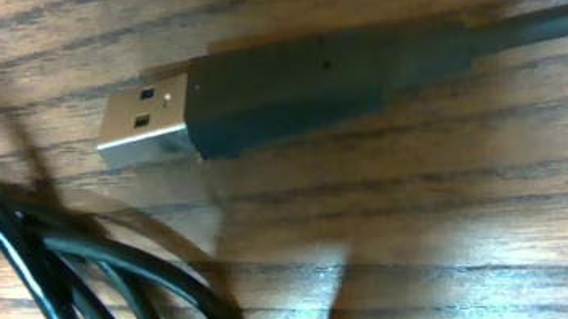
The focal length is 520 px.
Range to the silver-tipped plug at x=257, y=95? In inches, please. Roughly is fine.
About 3 in
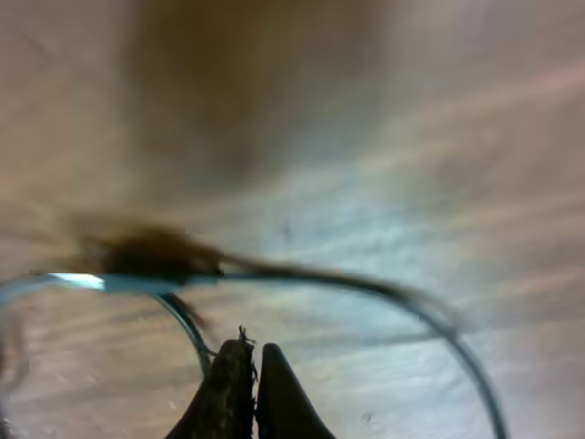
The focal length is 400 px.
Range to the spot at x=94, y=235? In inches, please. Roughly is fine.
About 5 in
